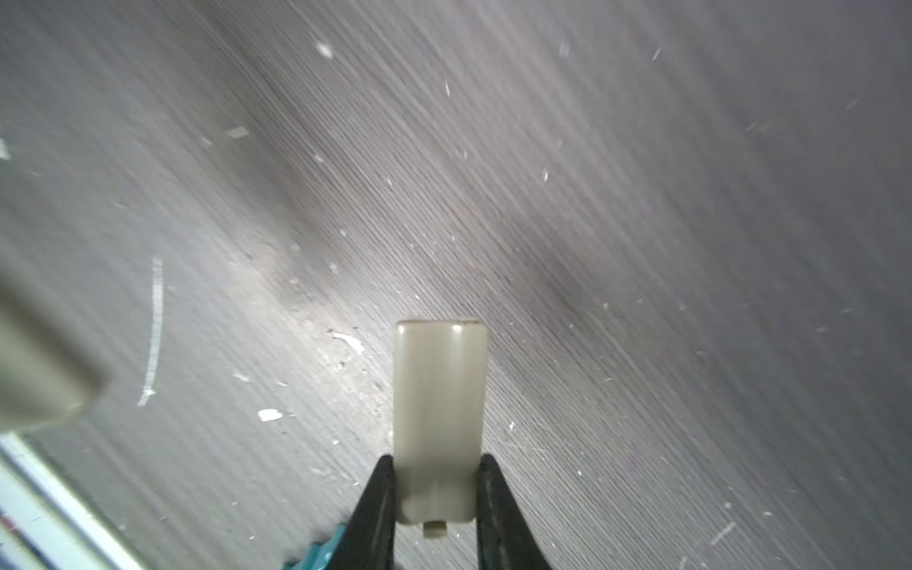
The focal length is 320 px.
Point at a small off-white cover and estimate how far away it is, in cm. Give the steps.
Position in the image: (429, 339)
Opposite edges: (394, 420), (482, 422)
Size in pixels = sqrt((482 - 394)**2 + (422 - 420)**2) = 88 px
Actual size ~ 2.1 cm
Distance = focal length * actual size / size in pixels = 320 * 2.1 / 88 = 7.6 cm
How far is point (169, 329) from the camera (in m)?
0.17
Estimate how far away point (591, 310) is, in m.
0.16
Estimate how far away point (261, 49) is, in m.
0.15
